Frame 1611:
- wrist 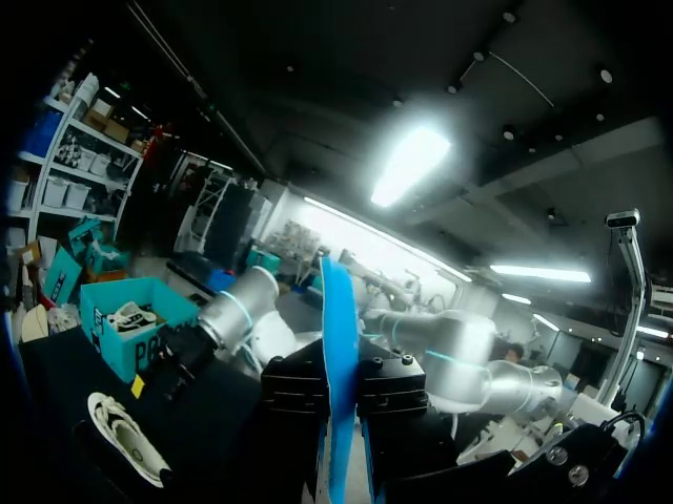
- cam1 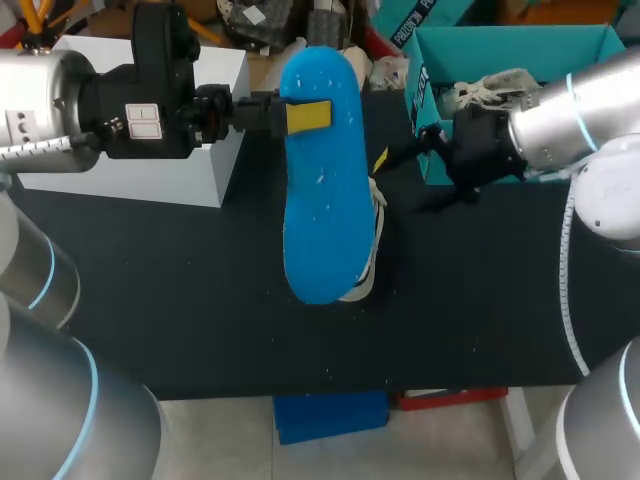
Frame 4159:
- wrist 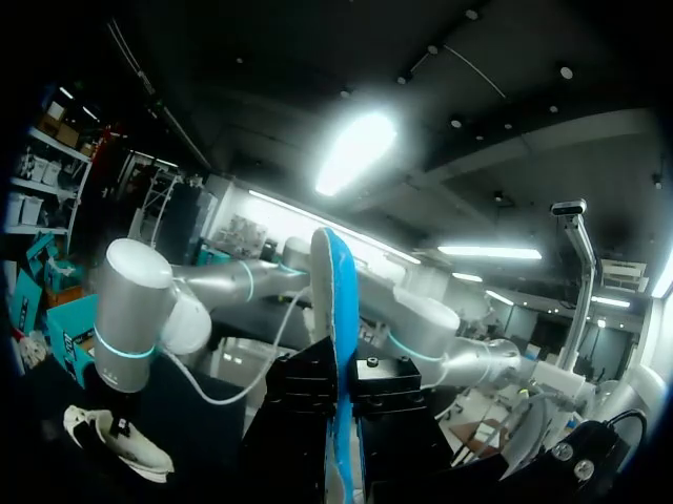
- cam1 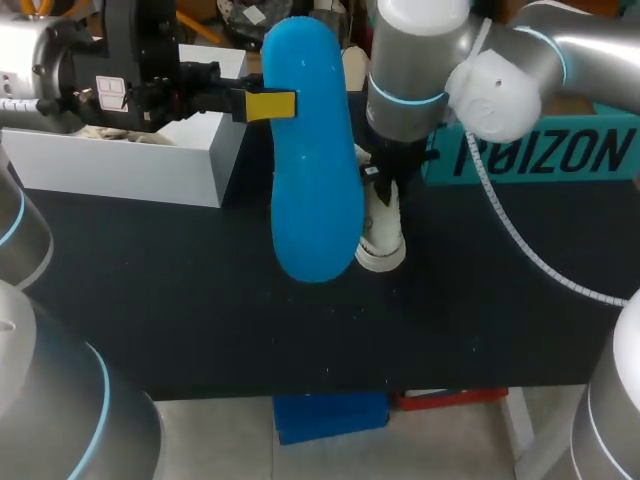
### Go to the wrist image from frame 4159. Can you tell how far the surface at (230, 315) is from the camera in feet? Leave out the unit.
4.4

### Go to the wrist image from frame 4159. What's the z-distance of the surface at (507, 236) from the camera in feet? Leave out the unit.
12.7

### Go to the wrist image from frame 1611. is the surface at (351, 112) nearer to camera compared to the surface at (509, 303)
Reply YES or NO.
YES

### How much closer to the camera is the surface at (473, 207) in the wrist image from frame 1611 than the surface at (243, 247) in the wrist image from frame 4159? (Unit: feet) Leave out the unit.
8.5

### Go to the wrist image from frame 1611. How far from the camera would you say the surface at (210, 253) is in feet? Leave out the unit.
5.7

